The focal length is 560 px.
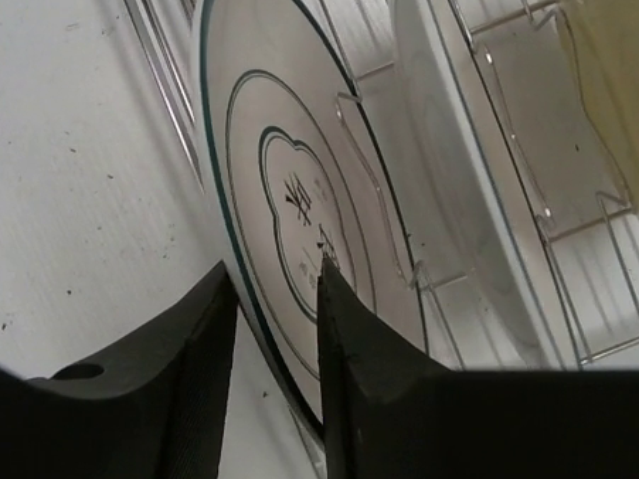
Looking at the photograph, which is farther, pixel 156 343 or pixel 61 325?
pixel 61 325

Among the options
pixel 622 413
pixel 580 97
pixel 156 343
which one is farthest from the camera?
pixel 580 97

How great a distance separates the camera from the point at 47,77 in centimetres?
28.7

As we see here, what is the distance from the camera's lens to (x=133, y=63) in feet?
0.942

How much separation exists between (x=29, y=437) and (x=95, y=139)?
275 mm

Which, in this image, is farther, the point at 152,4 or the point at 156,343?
the point at 152,4

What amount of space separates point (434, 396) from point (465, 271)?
26.4cm

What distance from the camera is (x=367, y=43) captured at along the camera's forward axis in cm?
28.7

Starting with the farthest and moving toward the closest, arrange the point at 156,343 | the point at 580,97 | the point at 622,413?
the point at 580,97 → the point at 156,343 → the point at 622,413

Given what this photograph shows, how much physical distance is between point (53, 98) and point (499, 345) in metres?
0.273

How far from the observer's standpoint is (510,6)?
0.939 feet

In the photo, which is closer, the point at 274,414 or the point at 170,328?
the point at 170,328

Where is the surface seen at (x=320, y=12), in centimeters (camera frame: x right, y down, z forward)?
(0.1, -12.0, 28.5)

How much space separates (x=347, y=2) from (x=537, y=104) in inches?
4.45

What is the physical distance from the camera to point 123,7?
0.934 feet

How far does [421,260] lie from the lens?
29.6 centimetres

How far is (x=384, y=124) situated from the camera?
0.291 m

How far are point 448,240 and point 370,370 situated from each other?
8.92 inches

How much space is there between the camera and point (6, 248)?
0.294m

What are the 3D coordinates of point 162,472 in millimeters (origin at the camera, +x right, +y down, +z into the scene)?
(-20, 29, 70)

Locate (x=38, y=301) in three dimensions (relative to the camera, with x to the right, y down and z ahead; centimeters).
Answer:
(-15.2, 3.3, 29.7)

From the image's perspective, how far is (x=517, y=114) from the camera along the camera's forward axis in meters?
0.291

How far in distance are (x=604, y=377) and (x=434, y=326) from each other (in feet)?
0.892
